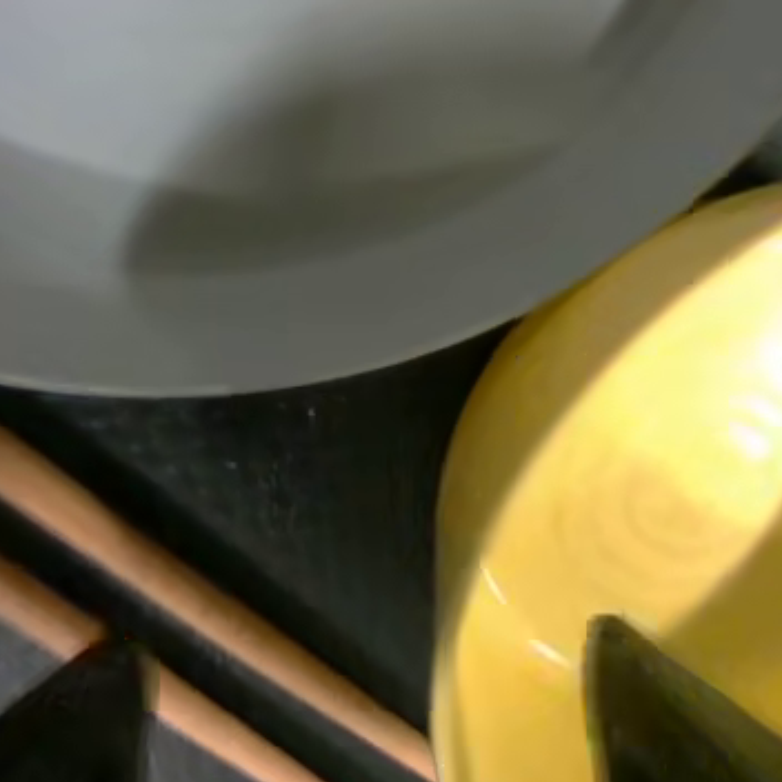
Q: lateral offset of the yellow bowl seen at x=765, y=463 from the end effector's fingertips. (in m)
0.071 m right

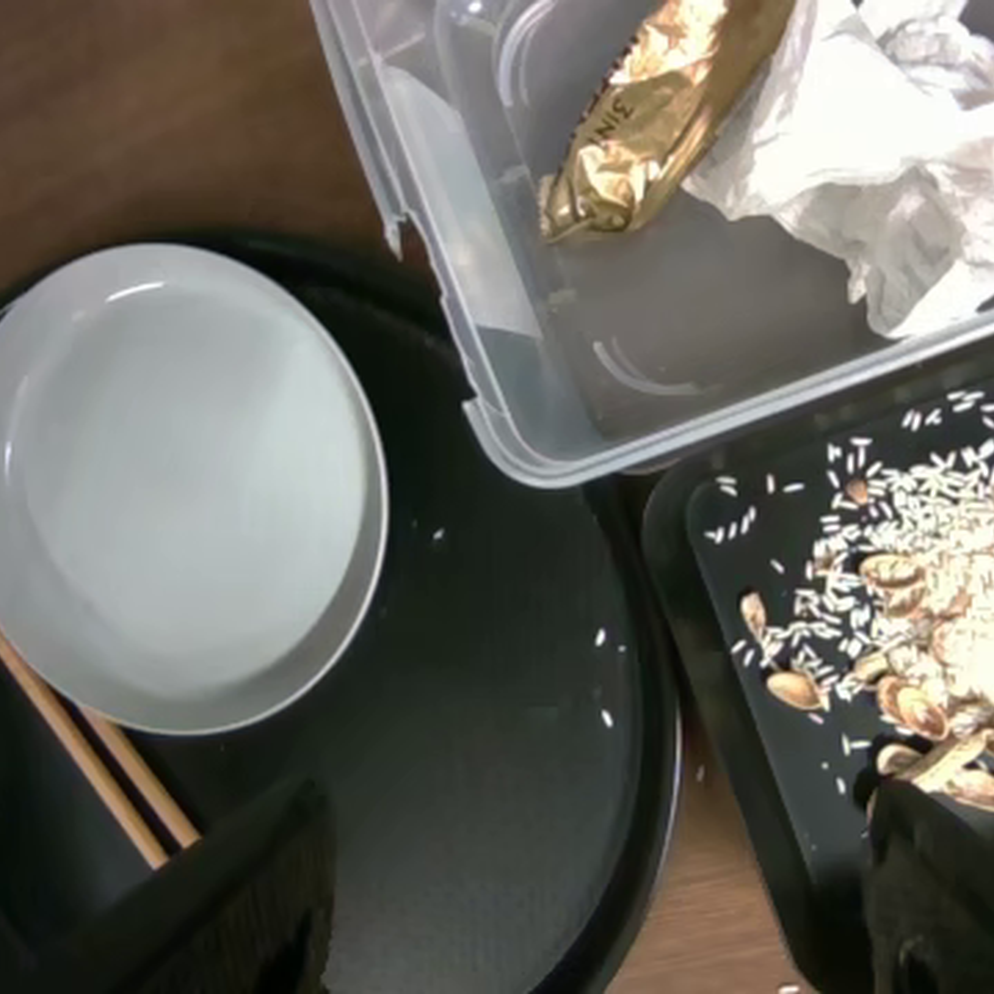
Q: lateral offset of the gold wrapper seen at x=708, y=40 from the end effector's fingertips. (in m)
0.034 m right

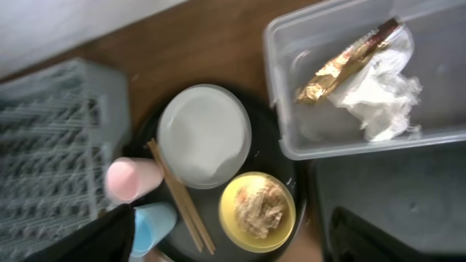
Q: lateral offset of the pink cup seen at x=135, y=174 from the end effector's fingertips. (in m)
0.173 m left

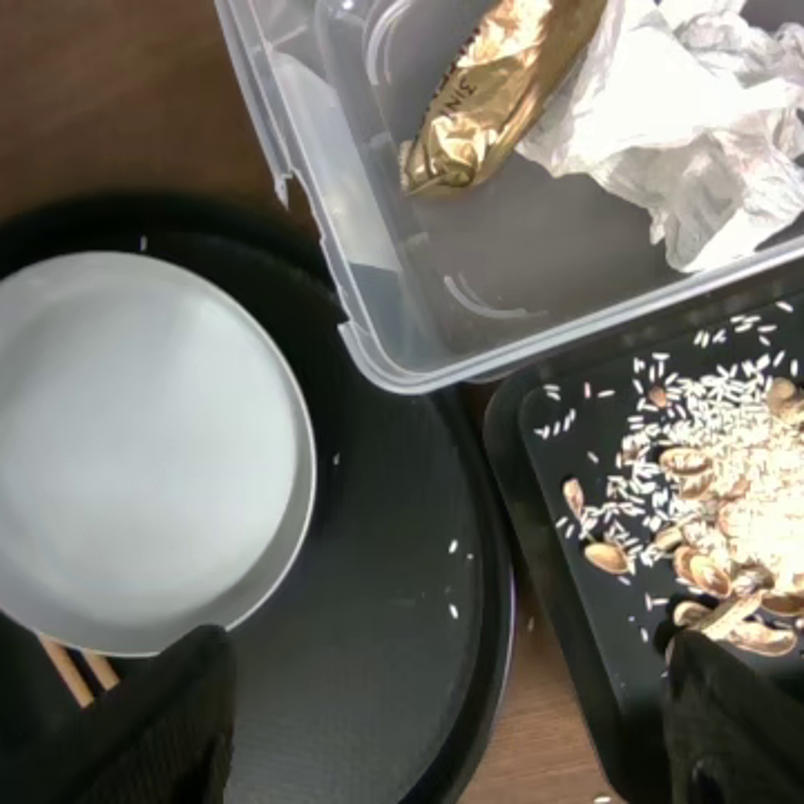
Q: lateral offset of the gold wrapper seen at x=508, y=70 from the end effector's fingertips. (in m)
0.023 m right

